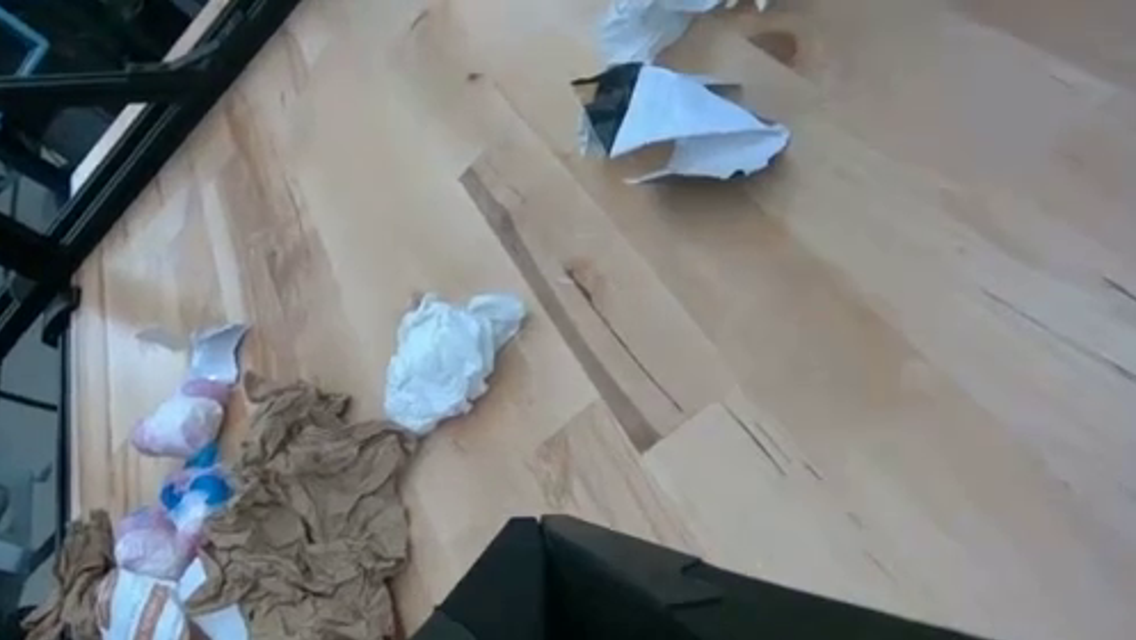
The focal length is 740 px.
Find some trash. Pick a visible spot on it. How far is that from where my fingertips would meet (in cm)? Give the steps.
Where the fingertips would meet: pixel (539, 542), depth ≈ 10.9 cm
Trash: pixel (451, 339), depth ≈ 31.1 cm
Forward = object depth - fingertip depth = 31.1 - 10.9 = 20.2 cm
Right of the fingertips ≈ -1.7 cm
Down from the fingertips ≈ -5.1 cm
Distance = √(forward² + right² + down²) = √(20.2² + (-1.7)² + (-5.1)²) = 20.9 cm
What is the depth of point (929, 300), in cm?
22.5
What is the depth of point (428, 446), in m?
0.332
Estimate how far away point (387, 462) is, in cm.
33.5
